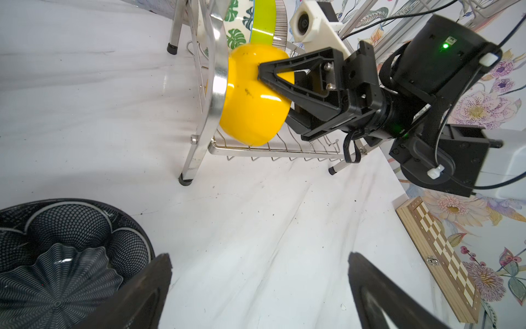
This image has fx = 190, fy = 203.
Viewed in portrait after an anticlockwise quarter-turn, does the dark navy bowl @ (57, 271) lie toward the top or bottom?
[1] bottom [2] top
=> [1]
The dark navy bowl @ (57, 271) never gets reached by a sideways scan starting at the image centre if the scan goes which way, right or left?
[1] right [2] left
=> [1]
